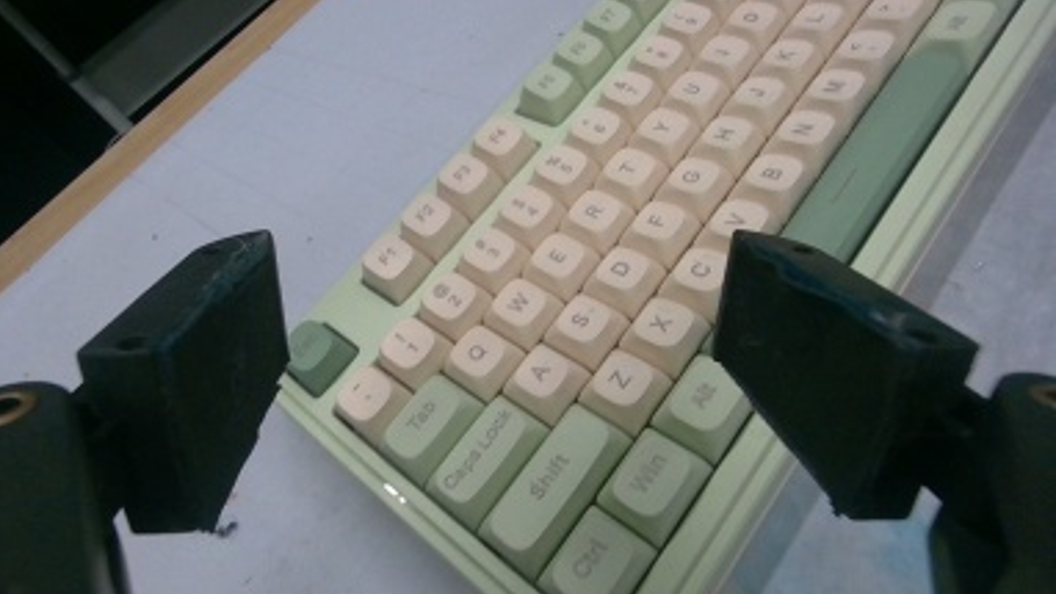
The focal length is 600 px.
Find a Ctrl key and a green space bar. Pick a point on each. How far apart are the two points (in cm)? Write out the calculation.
Ctrl key: at (592, 573), depth ~ 13.0 cm
Green space bar: at (847, 203), depth ~ 15.7 cm
Gap across the image ~ 11.2 cm
Depth gap = 15.7 - 13.0 = 2.7 cm
Straight-line distance = sqrt(gap across the image**2 + depth gap**2) = sqrt(11.2**2 + 2.7**2) = 11.5 cm
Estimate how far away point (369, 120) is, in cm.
30.8
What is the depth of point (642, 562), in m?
0.132
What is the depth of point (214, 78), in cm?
43.0
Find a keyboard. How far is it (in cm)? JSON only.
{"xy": [780, 106], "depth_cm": 18.3}
